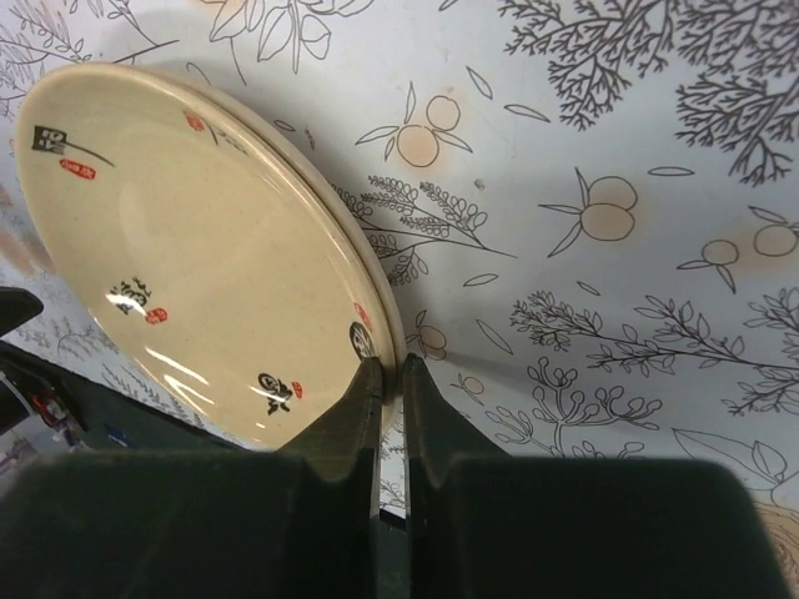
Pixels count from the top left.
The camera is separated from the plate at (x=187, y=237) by 18.1cm.
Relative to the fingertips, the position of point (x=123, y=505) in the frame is lower.
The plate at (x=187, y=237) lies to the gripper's left.
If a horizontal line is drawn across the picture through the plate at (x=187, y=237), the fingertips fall below it.
